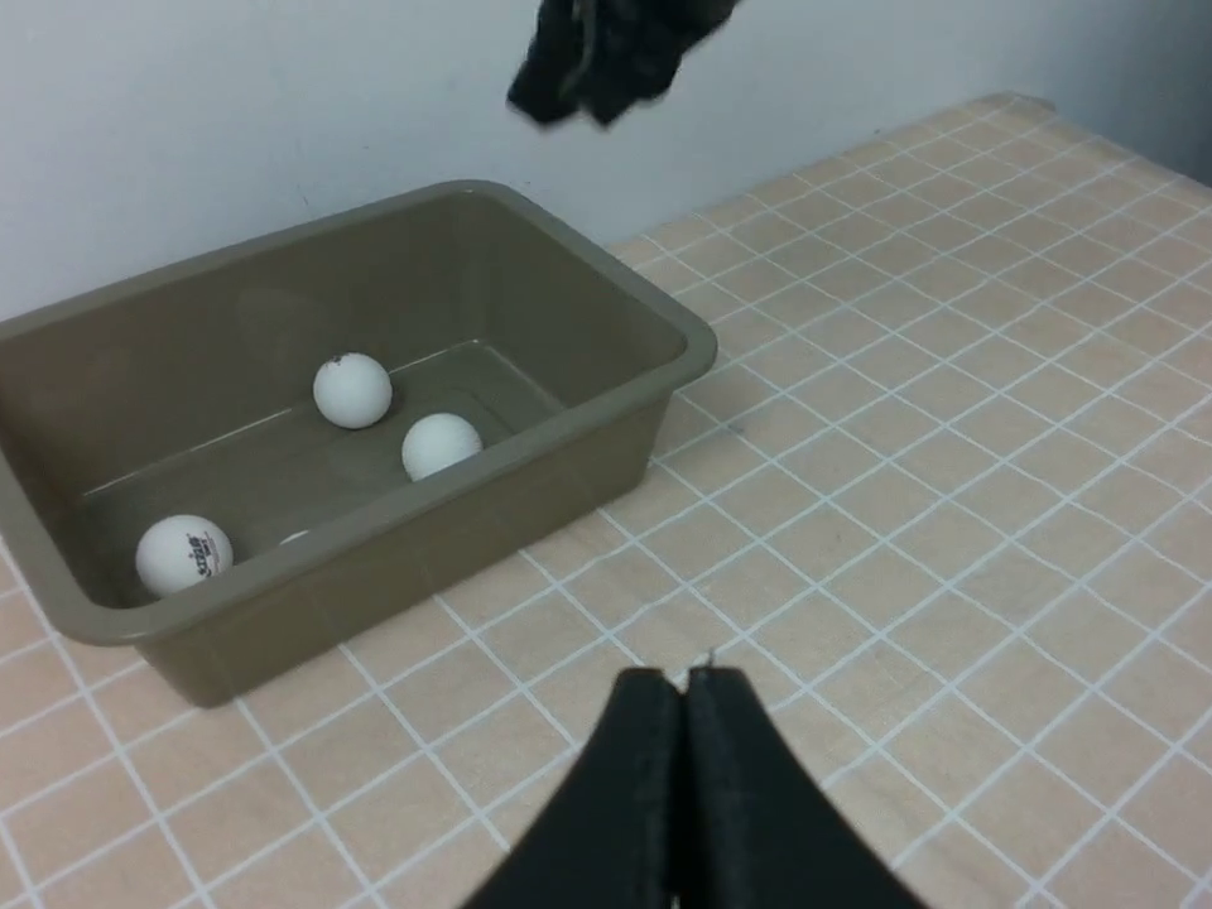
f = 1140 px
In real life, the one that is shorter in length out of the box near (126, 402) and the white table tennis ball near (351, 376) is the white table tennis ball.
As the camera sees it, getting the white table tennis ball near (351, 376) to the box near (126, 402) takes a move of 0.103 meters left, 0.016 meters down and 0.035 meters back.
